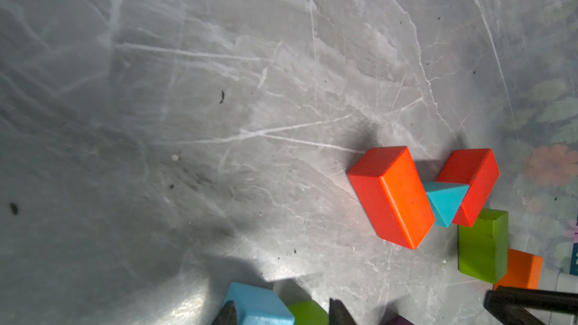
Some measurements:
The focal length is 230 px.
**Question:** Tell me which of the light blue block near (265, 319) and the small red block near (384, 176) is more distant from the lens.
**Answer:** the small red block

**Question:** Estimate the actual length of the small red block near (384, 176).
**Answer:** 3 inches

